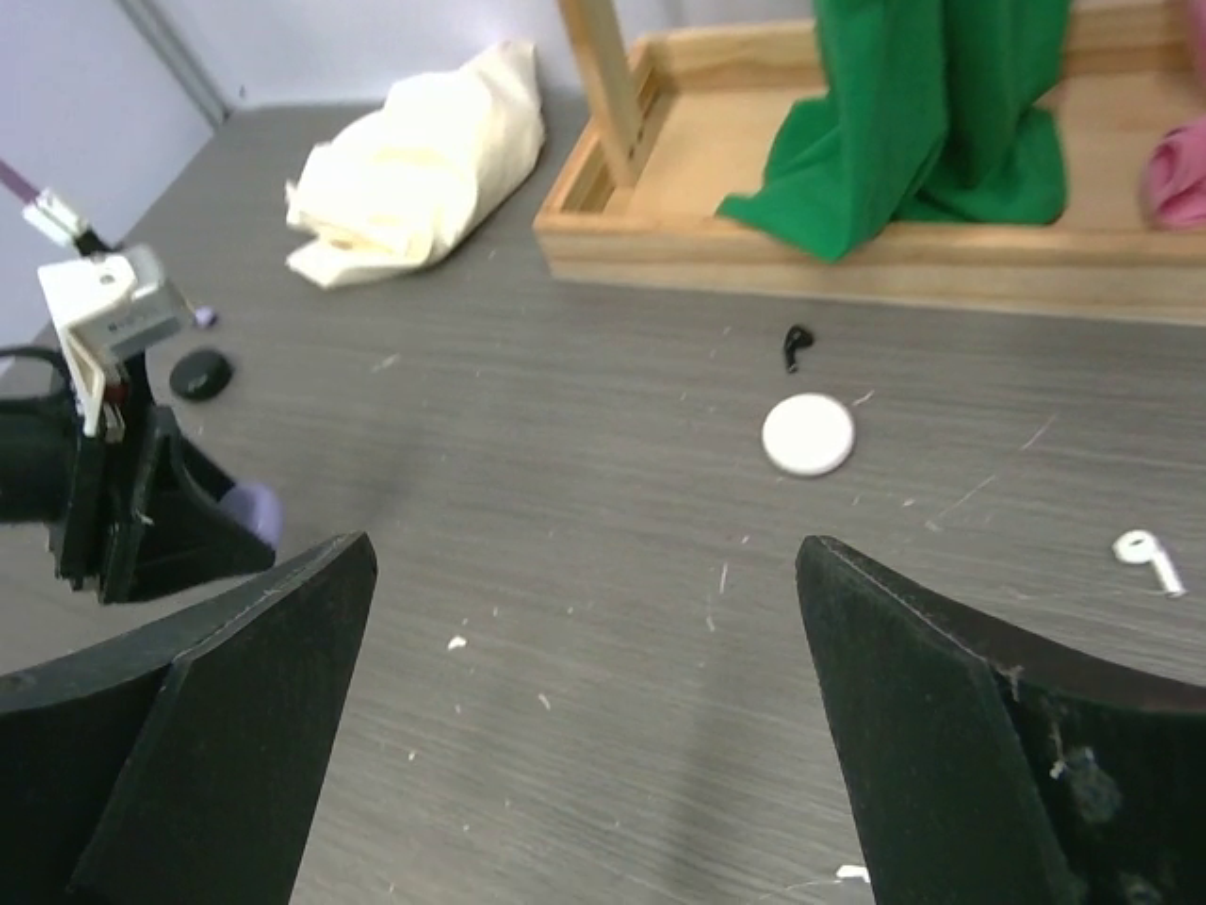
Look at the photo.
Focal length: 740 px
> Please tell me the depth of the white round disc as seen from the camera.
It's about 0.410 metres away.
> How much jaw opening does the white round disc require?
I'd say 0.049 metres.
